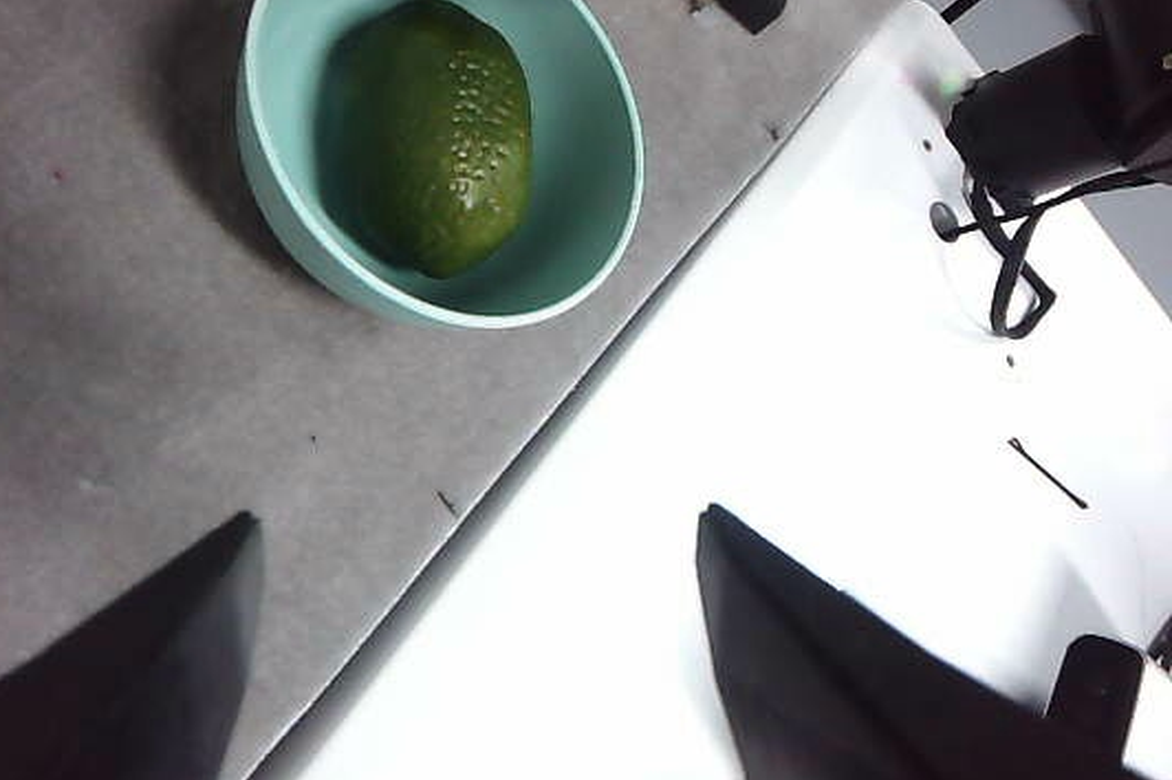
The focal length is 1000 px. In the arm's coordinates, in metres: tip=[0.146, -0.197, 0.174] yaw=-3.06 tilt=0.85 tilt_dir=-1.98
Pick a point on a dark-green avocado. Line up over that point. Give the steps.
Dark-green avocado: at (435, 137)
Where the gripper would land: (201, 615)
Error right in the picture ≈ 0.038 m
Error up in the picture ≈ 0.118 m
Picture right, in the arm's axes = (cos(yaw), sin(yaw)) = (cos(-3.06), sin(-3.06)) = (-0.997, -0.082)
Picture up, in the arm's axes = (-sin(yaw), cos(yaw)) = (0.082, -0.997)
Move = error right × picture right + error up × picture up = 0.038 × (-0.997, -0.082) + 0.118 × (0.082, -0.997) = (-0.028, -0.121) m
Target = tip + move = (0.146, -0.197) + (-0.028, -0.121) = (0.118, -0.318) m
Distance to move = √((-0.028)² + (-0.121)²) = 0.124 m
Lined up to begin with (within 0.02 m)? 0.124 ≥ 0.02, so no
